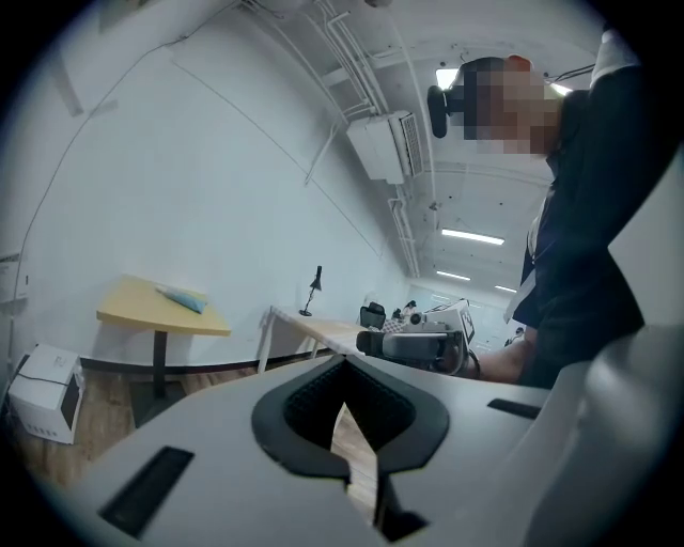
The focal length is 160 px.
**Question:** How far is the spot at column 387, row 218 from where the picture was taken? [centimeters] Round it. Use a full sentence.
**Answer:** The spot at column 387, row 218 lies at roughly 357 centimeters from the camera.

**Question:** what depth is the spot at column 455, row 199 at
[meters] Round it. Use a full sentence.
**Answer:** From where the picture was taken, the spot at column 455, row 199 is about 2.73 meters away.

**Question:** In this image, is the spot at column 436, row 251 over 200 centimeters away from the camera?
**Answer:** yes

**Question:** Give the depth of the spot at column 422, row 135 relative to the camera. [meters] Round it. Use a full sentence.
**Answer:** The spot at column 422, row 135 has a depth from the camera of 1.69 meters.

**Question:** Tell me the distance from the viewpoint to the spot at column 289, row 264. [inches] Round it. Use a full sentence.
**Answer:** The camera sees the spot at column 289, row 264 at a depth of 65 inches.

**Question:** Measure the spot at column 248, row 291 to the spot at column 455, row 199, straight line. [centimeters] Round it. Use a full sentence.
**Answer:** The Euclidean distance from the spot at column 248, row 291 to the spot at column 455, row 199 measures 385 centimeters.

